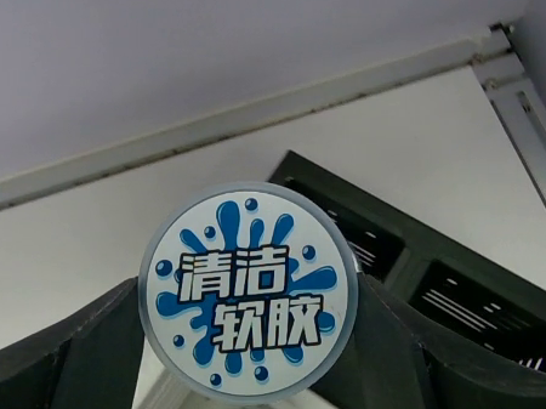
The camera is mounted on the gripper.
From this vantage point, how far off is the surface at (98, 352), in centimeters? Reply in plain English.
I'd say 10.3 cm.

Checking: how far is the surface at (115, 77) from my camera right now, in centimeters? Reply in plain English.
It's 39.0 cm away.

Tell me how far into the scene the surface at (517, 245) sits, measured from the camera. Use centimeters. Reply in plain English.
Somewhere near 38.4 cm.

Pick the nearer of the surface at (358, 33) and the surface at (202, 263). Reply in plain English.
It looks like the surface at (202, 263) is nearer.

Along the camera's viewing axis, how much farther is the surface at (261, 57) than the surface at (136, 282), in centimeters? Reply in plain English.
Roughly 28.1 cm.

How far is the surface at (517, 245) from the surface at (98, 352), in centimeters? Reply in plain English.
Best guess: 36.6 cm.

